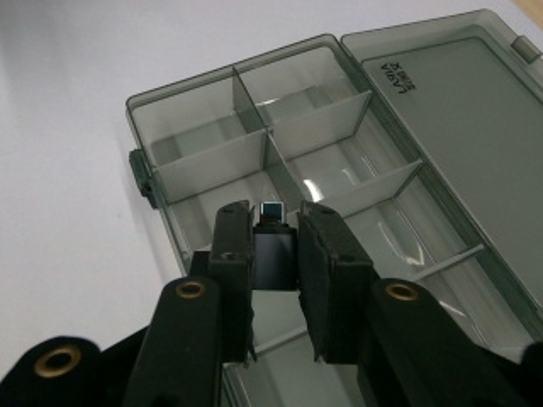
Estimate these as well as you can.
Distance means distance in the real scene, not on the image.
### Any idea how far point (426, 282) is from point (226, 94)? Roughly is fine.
About 16 cm.

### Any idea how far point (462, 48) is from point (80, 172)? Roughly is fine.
About 27 cm.

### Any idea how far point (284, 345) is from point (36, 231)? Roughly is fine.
About 16 cm.

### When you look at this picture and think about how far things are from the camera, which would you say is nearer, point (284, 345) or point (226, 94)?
Point (284, 345).

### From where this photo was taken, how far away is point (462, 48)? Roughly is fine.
About 27 cm.

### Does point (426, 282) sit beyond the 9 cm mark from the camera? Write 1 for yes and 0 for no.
1

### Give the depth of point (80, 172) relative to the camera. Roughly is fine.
About 22 cm.

